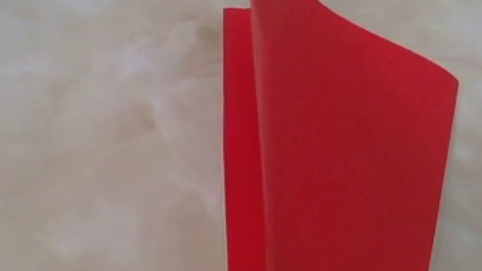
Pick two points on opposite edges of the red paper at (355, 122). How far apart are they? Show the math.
Actual size ≈ 6.8 cm
Endpoints: (225, 103), (450, 137)
Size in the image = √((450 − 225)² + (137 − 103)²) = 228 px
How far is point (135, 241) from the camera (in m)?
0.141
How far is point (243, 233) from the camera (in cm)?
14.4
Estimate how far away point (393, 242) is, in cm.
14.4
